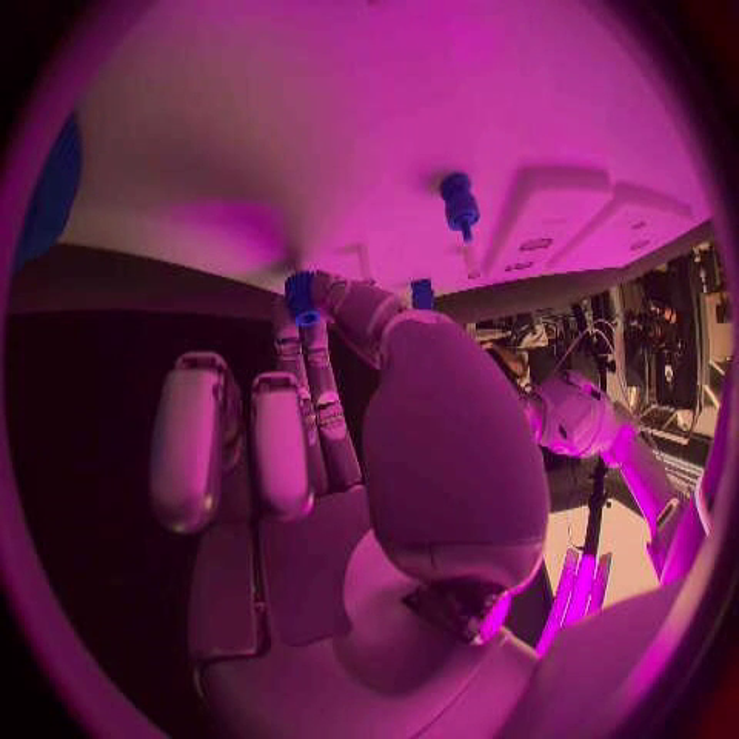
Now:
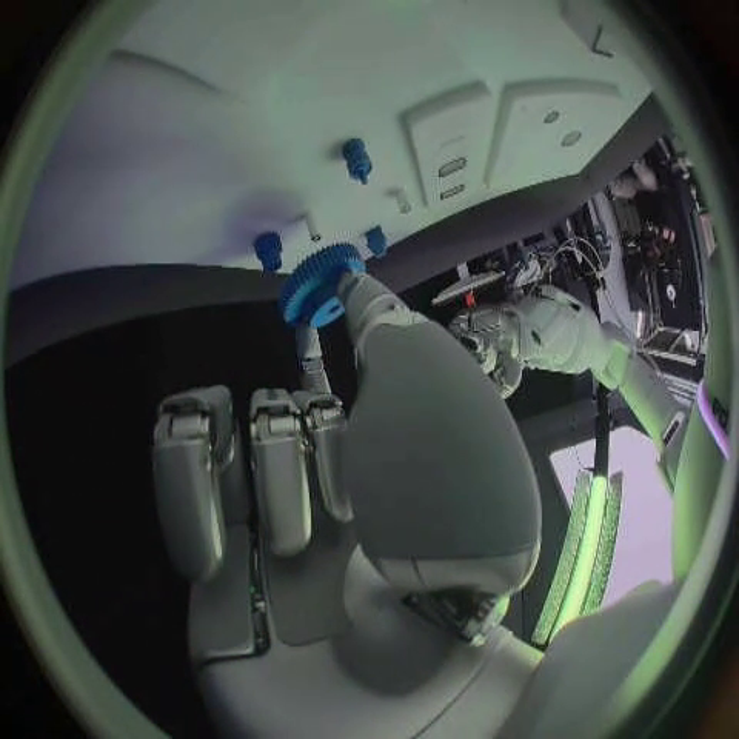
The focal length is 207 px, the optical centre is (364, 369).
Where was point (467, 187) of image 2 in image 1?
[534, 264]
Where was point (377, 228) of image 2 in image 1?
[426, 282]
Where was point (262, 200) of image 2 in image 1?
[314, 212]
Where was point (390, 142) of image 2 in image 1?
[495, 196]
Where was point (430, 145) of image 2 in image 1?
[534, 217]
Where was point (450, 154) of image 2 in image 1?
[542, 232]
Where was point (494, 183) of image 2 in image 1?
[555, 265]
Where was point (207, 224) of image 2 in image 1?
[225, 220]
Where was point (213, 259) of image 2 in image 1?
[225, 270]
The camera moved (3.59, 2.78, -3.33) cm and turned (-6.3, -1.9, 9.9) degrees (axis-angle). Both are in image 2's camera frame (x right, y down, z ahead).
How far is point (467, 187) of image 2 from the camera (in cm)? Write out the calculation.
Match in image 1: (534, 264)
Lens distortion: too large to triangulate
Depth ≈ 15.2 cm
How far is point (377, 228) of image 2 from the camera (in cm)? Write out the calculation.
Match in image 1: (426, 282)
Lens distortion: too large to triangulate
Depth ≈ 19.4 cm
